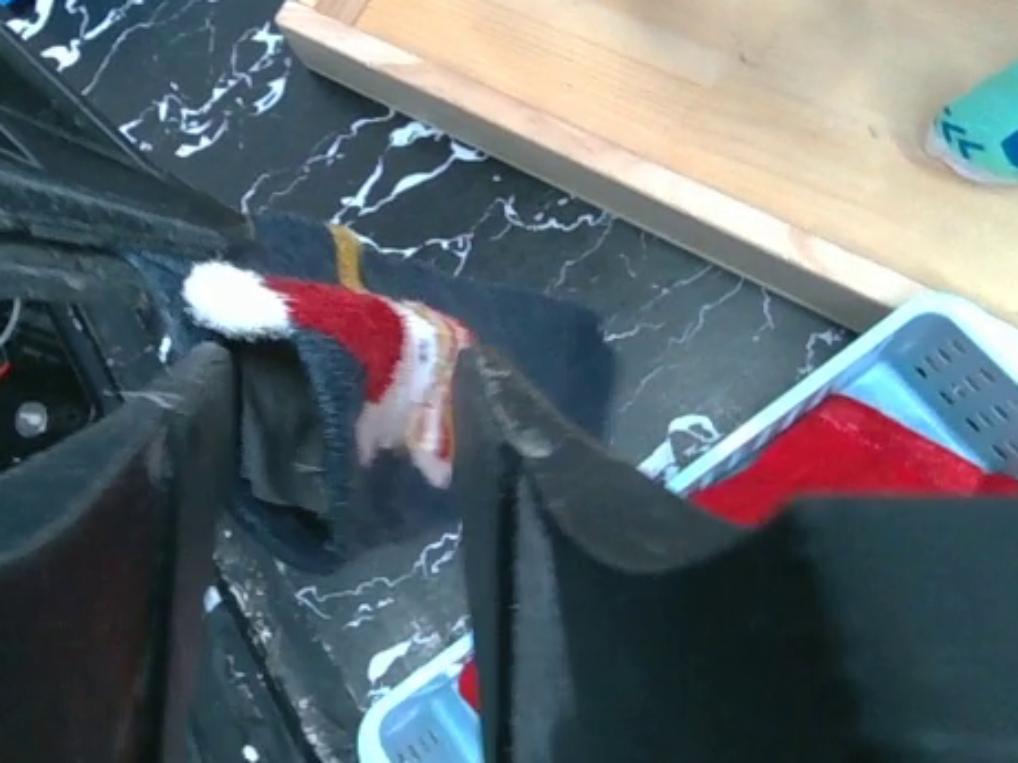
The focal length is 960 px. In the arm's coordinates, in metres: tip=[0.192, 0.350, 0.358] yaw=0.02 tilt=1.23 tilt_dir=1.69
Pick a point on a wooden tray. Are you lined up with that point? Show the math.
Wooden tray: pixel (715, 85)
Where the gripper would land if lowered straight down: (371, 387)
Error right in the picture: about 0.097 m
Error up in the picture: about 0.212 m
Picture right, in the arm's axes = (cos(yaw), sin(yaw)) = (cos(0.02), sin(0.02)) = (1.000, 0.020)
Picture up, in the arm's axes = (-sin(yaw), cos(yaw)) = (-0.020, 1.000)
Move = error right * picture right + error up * picture up = 0.097 * (1.000, 0.020) + 0.212 * (-0.020, 1.000) = (0.093, 0.214) m
New position = tip + move = (0.192, 0.350) + (0.093, 0.214) = (0.285, 0.564) m
Length of the move = sqrt(0.093^2 + 0.214^2) = 0.233 m
Lined up (within 0.02 m)? 0.233 >= 0.02, so no
